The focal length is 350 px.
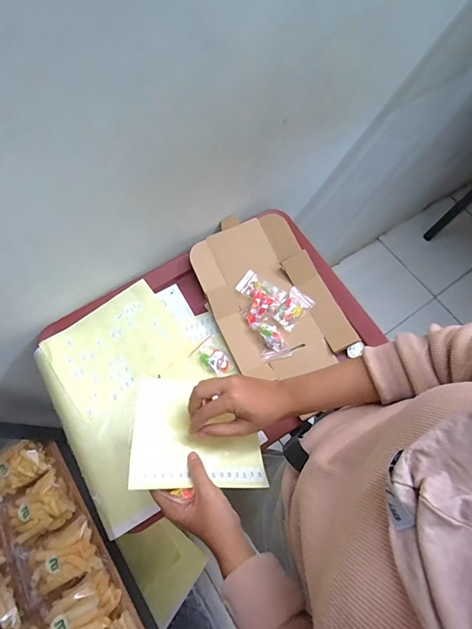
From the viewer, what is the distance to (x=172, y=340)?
617mm

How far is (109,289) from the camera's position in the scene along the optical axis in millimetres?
674

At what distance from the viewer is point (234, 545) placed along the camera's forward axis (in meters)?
0.36

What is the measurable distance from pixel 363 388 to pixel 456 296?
4.474ft

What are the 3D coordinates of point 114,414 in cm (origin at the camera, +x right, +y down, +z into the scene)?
(-20.1, 16.4, 57.2)

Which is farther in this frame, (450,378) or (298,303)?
(298,303)

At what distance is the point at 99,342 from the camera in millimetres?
610

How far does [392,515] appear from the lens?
0.20 m

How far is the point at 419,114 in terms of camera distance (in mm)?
1046

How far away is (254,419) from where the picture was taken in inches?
15.64

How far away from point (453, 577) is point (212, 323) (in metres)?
0.49

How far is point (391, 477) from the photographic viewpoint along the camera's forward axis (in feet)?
0.67

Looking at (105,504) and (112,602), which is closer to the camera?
(105,504)

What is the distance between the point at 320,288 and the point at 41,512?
64.6 centimetres

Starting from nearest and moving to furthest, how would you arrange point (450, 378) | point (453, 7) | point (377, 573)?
point (377, 573), point (450, 378), point (453, 7)

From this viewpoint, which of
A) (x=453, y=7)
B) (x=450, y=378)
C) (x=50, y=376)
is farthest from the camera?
(x=453, y=7)

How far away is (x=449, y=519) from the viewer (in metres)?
0.18

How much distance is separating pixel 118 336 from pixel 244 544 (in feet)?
1.27

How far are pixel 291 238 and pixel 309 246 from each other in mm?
37

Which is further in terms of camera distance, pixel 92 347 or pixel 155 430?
pixel 92 347

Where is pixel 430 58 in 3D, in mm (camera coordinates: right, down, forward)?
(476, -629, 851)

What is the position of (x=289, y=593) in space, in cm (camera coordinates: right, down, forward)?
(5.3, 27.6, 34.3)

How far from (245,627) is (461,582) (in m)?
0.25
